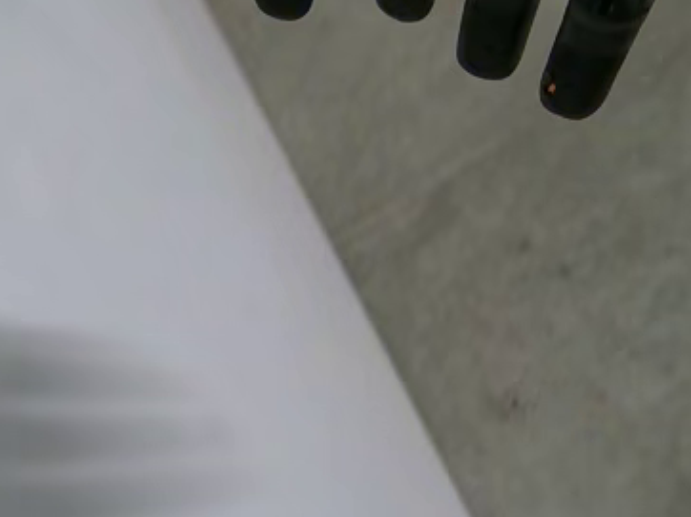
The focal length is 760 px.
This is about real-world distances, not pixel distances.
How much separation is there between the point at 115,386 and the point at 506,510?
421 mm

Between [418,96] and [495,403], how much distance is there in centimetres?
29.4

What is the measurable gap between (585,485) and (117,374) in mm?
430

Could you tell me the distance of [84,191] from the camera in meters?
0.38

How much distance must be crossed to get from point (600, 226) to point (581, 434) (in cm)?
17.0

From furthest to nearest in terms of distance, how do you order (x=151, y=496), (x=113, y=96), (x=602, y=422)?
(x=602, y=422) → (x=113, y=96) → (x=151, y=496)

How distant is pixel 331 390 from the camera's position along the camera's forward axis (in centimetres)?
54.4

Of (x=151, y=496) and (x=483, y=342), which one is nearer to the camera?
(x=151, y=496)

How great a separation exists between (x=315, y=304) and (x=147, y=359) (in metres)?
0.29

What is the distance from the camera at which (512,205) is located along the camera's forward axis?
0.68m

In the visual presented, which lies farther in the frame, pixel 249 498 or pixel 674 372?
pixel 674 372

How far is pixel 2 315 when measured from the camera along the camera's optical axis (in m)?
0.27

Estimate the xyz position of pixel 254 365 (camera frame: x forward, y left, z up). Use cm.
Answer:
(44.7, 5.5, -6.4)

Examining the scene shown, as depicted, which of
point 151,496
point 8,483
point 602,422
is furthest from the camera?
point 602,422

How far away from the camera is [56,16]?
0.48m

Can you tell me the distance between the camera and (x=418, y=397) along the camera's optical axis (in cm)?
67.3

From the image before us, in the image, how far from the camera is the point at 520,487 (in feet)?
2.06

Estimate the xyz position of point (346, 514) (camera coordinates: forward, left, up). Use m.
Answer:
(0.445, 0.000, -0.152)

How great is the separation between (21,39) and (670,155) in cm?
49.8

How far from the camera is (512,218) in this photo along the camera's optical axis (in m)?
0.67

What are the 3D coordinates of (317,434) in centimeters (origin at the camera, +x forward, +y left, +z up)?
(47.4, 1.8, -11.1)

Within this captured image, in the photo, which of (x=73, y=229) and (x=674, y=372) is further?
(x=674, y=372)

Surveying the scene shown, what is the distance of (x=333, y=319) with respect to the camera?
2.142ft
